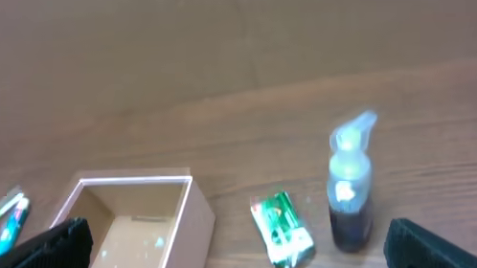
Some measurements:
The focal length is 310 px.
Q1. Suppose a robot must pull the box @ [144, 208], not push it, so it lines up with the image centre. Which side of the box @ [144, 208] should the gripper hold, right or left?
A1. right

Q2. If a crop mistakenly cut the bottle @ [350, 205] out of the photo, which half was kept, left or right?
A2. left

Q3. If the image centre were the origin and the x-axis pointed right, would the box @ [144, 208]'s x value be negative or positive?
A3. negative

